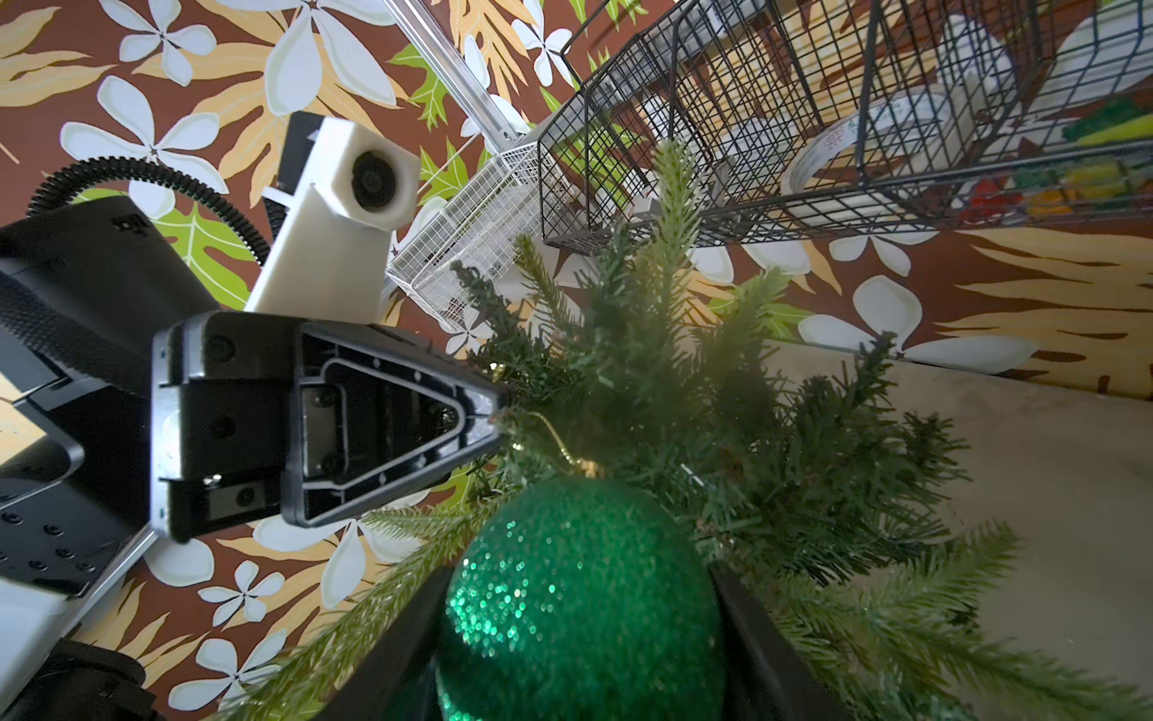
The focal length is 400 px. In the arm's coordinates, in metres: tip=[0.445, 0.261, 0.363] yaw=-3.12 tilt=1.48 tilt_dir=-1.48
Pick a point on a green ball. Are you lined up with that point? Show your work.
Green ball: at (582, 624)
Going straight down, the gripper lands at: (576, 590)
Gap right in the image ≈ 0.017 m
Gap up in the image ≈ -0.018 m
Image right, in the arm's axes = (cos(yaw), sin(yaw)) = (cos(-3.12), sin(-3.12)) = (-1.000, -0.022)
Image up, in the arm's axes = (-sin(yaw), cos(yaw)) = (0.022, -1.000)
Move = gap right × image right + gap up × image up = 0.017 × (-1.000, -0.022) + (-0.018) × (0.022, -1.000) = (-0.017, 0.018) m
Target = tip + move = (0.445, 0.261) + (-0.017, 0.018) = (0.428, 0.279) m
Distance to move = √((-0.017)² + 0.018²) = 0.025 m
Lined up (within 0.02 m)? 0.025 ≥ 0.02, so no
